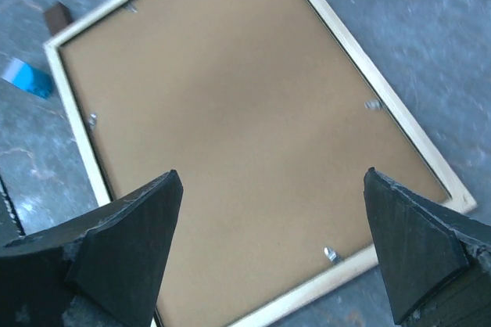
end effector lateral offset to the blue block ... 31.4 centimeters to the left
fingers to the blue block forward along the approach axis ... 25.2 centimeters
